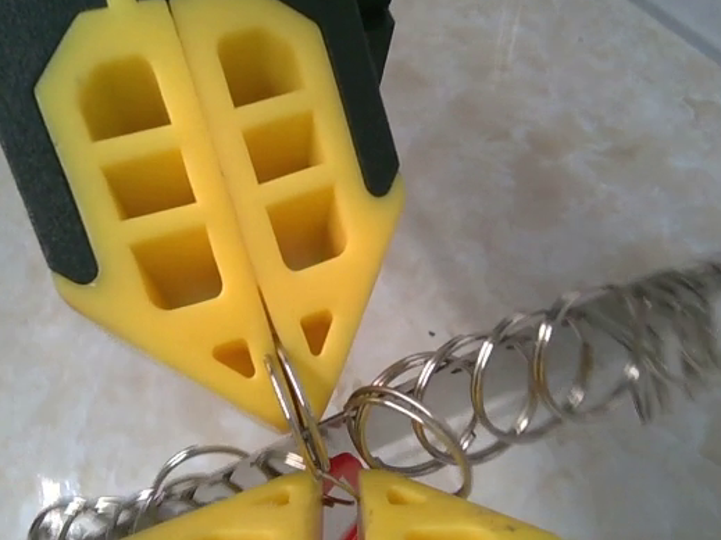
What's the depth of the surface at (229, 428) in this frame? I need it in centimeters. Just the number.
30.7
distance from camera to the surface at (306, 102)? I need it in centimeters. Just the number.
8.0
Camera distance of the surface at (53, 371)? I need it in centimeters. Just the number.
33.0
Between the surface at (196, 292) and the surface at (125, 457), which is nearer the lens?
surface at (196, 292)
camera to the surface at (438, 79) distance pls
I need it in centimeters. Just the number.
50.9
